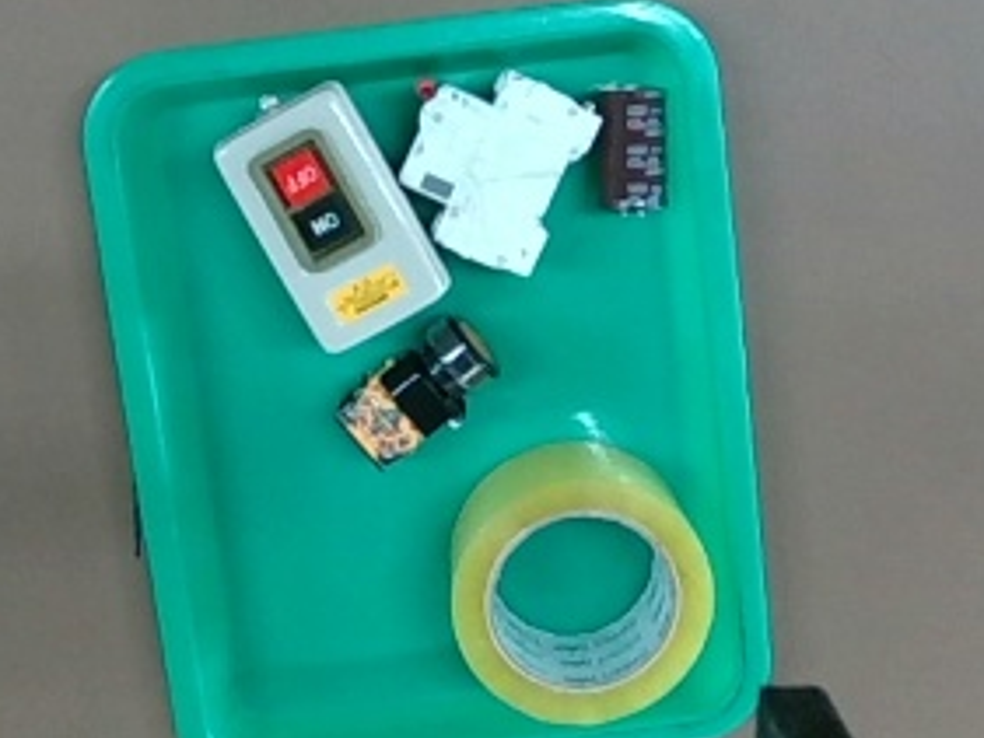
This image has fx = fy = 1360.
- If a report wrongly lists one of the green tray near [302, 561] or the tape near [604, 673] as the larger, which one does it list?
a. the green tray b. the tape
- b. the tape
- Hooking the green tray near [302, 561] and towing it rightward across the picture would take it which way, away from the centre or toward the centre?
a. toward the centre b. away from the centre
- a. toward the centre
